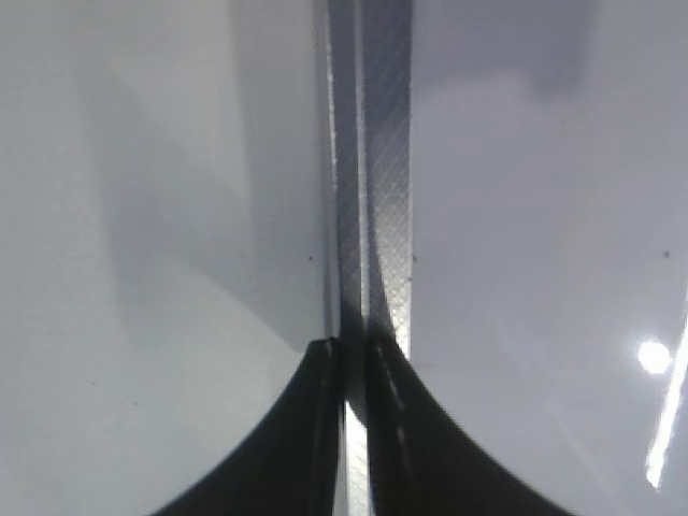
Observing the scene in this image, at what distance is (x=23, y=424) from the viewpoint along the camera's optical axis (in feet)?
0.373

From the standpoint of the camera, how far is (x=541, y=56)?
0.097m

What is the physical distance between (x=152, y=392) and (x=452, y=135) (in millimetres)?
82

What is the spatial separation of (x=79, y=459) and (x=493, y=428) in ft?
0.316

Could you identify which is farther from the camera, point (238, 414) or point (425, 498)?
point (238, 414)

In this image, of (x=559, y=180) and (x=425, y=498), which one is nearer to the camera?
(x=425, y=498)

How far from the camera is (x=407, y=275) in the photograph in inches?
4.20

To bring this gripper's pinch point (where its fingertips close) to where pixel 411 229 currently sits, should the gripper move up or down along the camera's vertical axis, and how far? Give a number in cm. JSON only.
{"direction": "up", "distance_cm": 3.7}

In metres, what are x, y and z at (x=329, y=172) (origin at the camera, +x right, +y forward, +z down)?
(-0.003, 0.098, -0.013)

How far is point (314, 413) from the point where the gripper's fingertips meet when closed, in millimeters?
36

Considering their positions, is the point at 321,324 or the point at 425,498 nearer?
the point at 425,498

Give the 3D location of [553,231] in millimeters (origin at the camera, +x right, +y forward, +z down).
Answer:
(43, 109, -2)

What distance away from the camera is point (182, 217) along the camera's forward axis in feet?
0.331

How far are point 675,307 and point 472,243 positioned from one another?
5.1cm

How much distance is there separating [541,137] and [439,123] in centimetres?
2.2

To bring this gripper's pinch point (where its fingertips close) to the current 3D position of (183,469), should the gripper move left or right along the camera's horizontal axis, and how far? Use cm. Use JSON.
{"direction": "left", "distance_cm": 4.0}

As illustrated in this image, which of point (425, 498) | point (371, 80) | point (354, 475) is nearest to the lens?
point (425, 498)

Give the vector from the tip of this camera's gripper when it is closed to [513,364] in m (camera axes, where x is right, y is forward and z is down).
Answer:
(0.036, 0.003, -0.007)

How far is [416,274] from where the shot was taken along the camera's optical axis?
0.107 meters

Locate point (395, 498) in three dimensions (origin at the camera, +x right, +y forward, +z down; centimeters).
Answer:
(0.7, 6.9, 3.4)

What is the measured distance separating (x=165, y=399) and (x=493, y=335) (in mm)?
74

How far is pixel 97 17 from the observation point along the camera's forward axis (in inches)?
3.36

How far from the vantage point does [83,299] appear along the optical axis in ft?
0.344

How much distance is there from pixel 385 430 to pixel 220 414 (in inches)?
1.96

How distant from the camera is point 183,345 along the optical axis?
11.2 centimetres

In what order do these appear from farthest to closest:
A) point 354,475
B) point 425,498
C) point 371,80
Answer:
point 354,475 > point 371,80 > point 425,498

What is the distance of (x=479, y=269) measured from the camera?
11.0 centimetres
